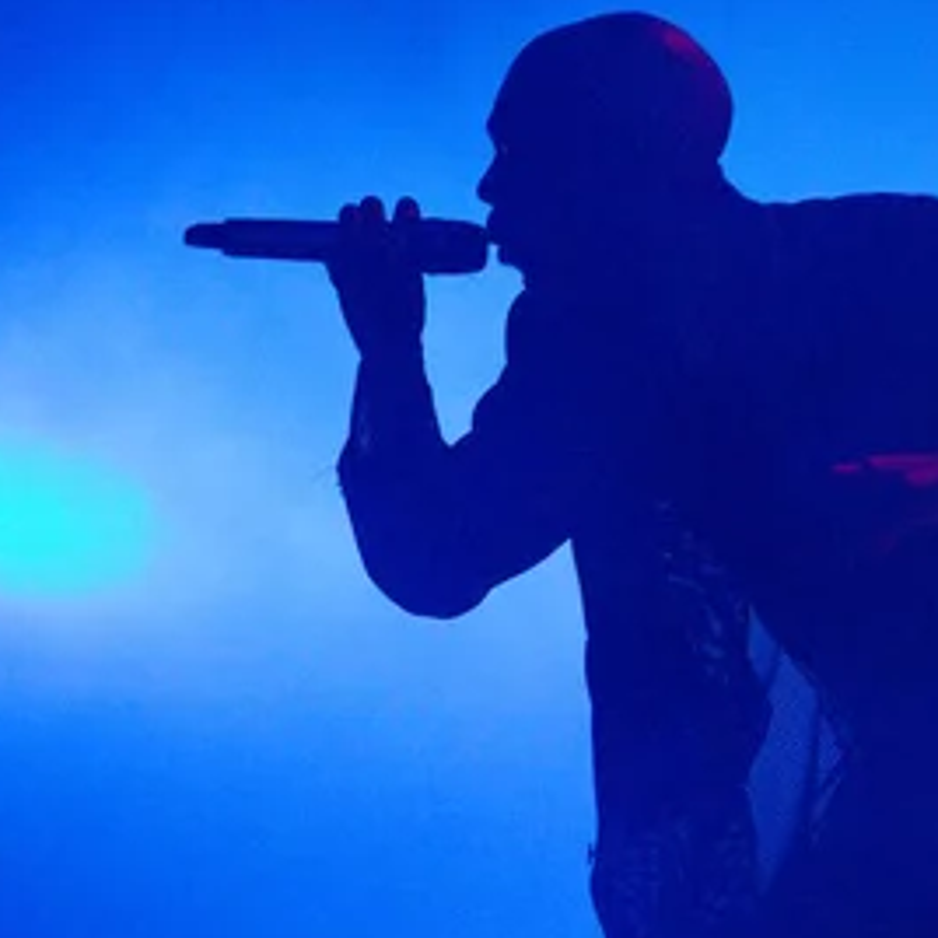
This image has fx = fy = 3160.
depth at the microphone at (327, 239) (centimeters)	306.0
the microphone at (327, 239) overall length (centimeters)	29.7
